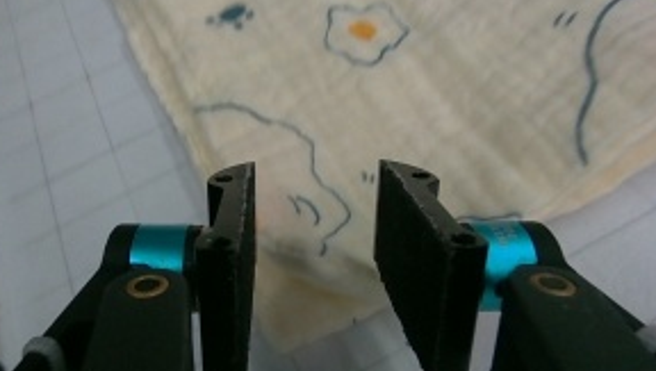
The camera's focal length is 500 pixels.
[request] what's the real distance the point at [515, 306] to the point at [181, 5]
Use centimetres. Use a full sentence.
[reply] In the real scene, the point at [515, 306] and the point at [181, 5] are separated by 17.1 cm, point to point.
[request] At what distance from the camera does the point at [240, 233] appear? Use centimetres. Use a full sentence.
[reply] The range from the camera to the point at [240, 233] is 7.6 cm.
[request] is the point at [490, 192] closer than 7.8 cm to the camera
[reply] no
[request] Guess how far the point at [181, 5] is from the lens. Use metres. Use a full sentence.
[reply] The distance from the camera to the point at [181, 5] is 0.189 m.
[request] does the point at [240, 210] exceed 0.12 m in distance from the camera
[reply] no
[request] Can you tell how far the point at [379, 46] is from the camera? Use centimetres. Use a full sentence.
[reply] Seen from the camera, the point at [379, 46] lies at a depth of 16.6 cm.
